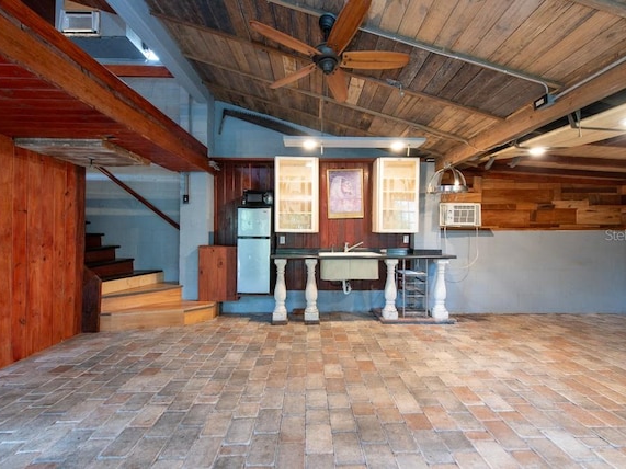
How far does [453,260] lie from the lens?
4883mm

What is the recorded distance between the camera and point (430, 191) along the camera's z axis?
4.63 m

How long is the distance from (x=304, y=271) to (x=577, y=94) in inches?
147

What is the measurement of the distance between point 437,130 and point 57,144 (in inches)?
160

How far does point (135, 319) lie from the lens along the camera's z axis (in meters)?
3.91

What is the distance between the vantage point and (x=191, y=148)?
4058 millimetres

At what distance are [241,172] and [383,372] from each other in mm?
3617

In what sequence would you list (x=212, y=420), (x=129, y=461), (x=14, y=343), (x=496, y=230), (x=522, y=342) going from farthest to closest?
(x=496, y=230) → (x=522, y=342) → (x=14, y=343) → (x=212, y=420) → (x=129, y=461)

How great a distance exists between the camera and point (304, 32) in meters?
2.60

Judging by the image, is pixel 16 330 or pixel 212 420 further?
pixel 16 330

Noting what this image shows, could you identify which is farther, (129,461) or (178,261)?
(178,261)

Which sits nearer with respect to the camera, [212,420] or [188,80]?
[212,420]

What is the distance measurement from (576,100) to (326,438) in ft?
9.77

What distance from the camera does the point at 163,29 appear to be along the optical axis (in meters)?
3.22

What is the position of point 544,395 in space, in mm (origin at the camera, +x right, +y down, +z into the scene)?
(1807, 1253, 2350)

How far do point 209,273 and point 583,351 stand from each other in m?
4.64

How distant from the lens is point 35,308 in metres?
3.17

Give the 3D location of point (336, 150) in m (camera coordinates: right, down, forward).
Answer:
(0.38, -1.36, 4.94)

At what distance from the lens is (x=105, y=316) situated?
383 centimetres

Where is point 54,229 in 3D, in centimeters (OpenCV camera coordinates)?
(-285, -5, 343)

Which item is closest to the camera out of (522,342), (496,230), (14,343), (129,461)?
(129,461)

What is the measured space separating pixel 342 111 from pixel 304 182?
3.82 ft

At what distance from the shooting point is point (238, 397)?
2.35m
